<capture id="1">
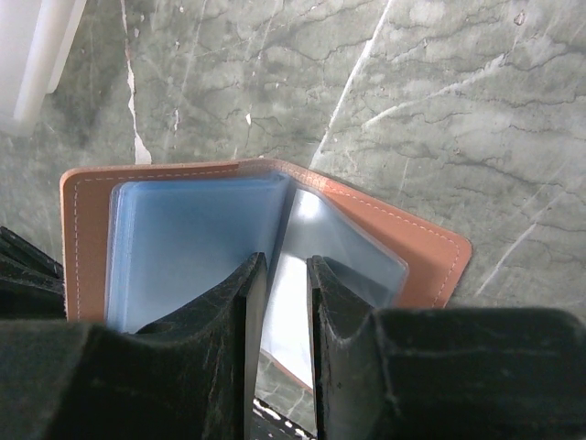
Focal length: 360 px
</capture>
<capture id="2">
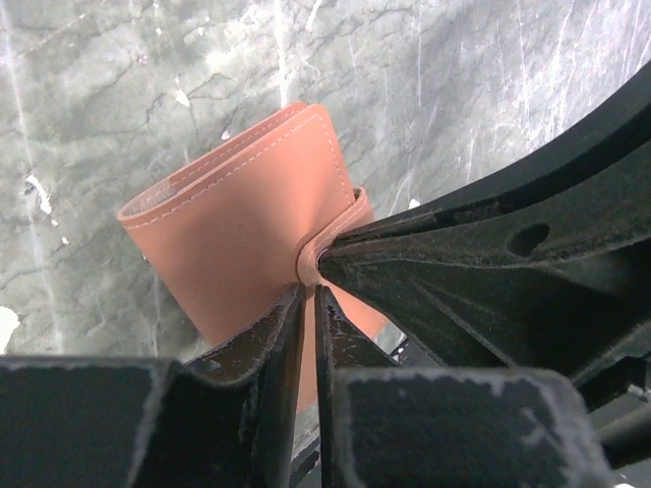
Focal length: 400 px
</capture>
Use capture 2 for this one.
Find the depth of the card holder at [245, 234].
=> roughly 5.0 inches
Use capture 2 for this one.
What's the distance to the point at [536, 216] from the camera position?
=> roughly 3.3 inches
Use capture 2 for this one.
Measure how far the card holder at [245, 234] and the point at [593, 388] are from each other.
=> roughly 4.0 inches
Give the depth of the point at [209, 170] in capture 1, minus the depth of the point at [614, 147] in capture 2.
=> 1.9 inches
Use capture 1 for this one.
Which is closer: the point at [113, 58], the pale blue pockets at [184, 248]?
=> the pale blue pockets at [184, 248]
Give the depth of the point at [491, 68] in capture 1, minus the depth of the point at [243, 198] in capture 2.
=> -0.8 inches
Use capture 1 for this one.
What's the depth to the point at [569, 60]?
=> roughly 3.7 inches
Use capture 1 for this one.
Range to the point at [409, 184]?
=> roughly 5.0 inches
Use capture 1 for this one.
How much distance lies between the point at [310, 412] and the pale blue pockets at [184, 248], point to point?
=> roughly 4.9 inches
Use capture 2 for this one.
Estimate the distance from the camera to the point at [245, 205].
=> roughly 4.9 inches
